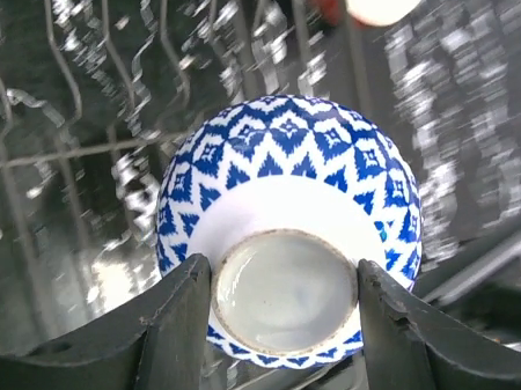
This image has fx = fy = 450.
In the real world, how wide is the bowl? Roughly is fine. The real-world width of the bowl is close to 4 inches.
What distance separates the bowl from the camera? Roughly is fine. The z-distance from the camera to the bowl is 6 inches.
